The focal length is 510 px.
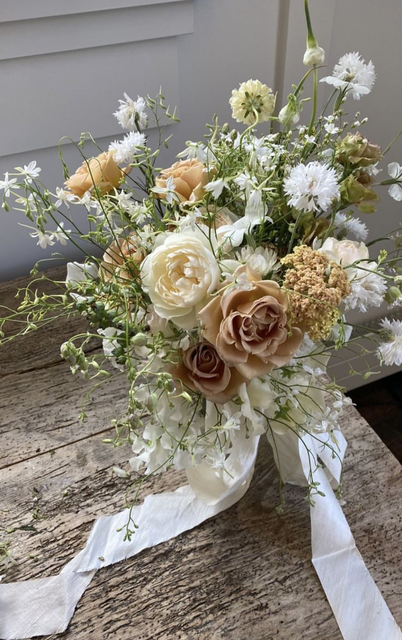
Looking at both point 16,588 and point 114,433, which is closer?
point 16,588

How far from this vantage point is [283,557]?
63 centimetres

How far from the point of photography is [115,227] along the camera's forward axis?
57 cm

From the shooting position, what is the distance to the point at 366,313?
160 cm

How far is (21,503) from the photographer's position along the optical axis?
68cm

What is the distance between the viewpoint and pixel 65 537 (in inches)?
25.6

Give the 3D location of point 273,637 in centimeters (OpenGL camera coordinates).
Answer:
(8, -35, -56)

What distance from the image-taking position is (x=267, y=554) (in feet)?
2.06

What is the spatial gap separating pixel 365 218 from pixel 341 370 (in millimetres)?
517

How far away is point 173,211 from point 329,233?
0.57 ft

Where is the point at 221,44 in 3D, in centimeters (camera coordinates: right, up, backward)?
(4, 55, -101)

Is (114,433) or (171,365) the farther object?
(114,433)

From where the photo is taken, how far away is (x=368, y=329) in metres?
0.53

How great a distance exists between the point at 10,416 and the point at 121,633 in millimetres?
364

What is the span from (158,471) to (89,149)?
0.65 m

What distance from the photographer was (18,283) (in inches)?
40.6

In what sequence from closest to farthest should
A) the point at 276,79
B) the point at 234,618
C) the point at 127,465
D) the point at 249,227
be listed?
1. the point at 249,227
2. the point at 234,618
3. the point at 127,465
4. the point at 276,79

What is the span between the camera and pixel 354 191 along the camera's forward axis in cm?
51

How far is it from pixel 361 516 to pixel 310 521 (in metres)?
0.07

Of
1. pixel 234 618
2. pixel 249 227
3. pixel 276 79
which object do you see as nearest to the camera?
pixel 249 227

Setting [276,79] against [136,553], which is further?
[276,79]

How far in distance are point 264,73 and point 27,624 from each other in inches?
41.9

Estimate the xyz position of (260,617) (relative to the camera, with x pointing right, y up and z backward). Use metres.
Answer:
(0.07, -0.34, -0.58)
